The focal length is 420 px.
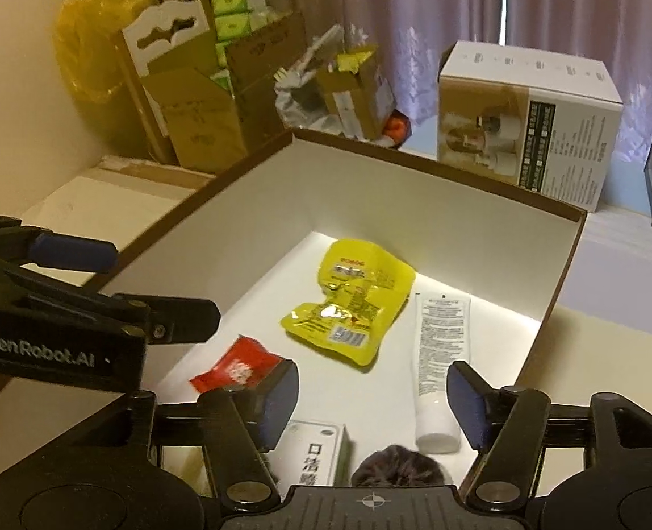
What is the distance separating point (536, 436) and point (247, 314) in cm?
31.3

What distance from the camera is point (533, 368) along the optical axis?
285 mm

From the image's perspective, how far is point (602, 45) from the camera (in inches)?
38.36

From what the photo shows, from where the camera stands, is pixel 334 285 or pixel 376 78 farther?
pixel 376 78

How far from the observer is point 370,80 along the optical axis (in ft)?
2.984

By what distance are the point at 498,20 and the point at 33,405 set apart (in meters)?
1.418

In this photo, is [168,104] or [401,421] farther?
[168,104]

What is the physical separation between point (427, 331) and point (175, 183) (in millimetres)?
988

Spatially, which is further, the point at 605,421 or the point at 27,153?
the point at 27,153

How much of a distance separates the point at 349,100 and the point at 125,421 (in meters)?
0.939

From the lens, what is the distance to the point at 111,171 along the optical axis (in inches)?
49.97

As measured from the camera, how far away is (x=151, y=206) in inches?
42.04

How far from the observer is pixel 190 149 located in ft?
3.565

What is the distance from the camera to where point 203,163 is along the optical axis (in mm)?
1102

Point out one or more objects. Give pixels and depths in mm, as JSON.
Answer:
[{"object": "small white carton", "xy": [320, 452], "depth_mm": 237}]

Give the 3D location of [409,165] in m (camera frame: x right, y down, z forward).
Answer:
(0.060, -0.072, 0.298)

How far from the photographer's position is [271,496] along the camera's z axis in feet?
0.192

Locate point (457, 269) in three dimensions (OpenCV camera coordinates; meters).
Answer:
(0.106, 0.003, 0.333)
